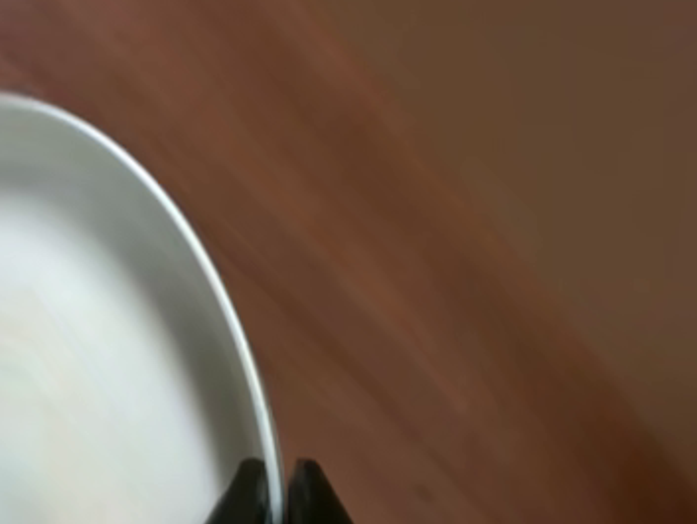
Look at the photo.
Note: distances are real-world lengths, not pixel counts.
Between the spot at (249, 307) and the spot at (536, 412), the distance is 0.306 m.
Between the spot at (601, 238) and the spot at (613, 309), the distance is 0.085 m.
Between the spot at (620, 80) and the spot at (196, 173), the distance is 0.299 m.
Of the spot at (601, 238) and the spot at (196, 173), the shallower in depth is the spot at (196, 173).
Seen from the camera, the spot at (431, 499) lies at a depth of 0.454 m.
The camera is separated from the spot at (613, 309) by 0.610 m.
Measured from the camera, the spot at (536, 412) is 0.577 m away.
